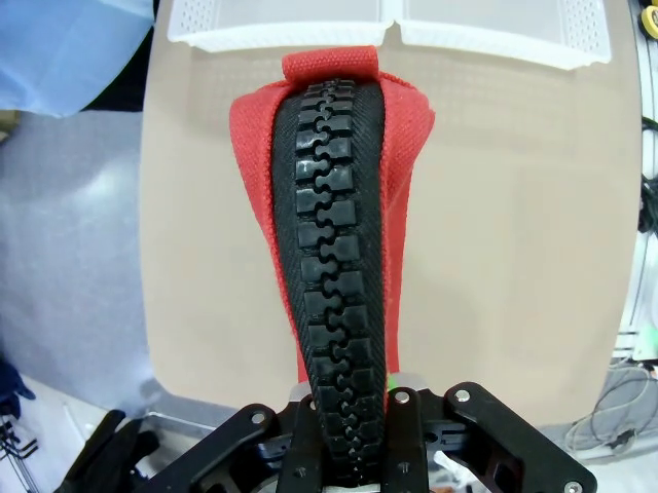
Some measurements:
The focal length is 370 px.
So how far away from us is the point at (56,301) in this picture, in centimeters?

around 157.1 cm

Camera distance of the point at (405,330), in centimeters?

around 39.5 cm

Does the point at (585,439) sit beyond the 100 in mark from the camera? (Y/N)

N

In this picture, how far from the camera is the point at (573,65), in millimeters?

around 297 mm

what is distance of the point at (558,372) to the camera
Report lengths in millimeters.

around 380 mm

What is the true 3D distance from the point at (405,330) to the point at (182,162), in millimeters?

around 311 mm

